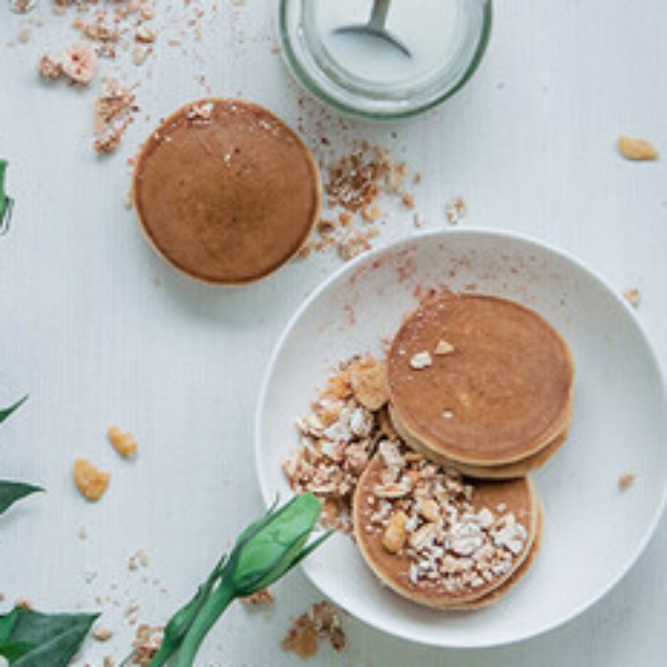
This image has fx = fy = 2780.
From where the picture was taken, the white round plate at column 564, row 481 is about 92.8 cm away.
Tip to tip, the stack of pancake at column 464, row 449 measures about 10.3 cm.
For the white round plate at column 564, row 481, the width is 13.9 cm.
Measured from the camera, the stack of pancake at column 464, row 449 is 90.5 cm away.
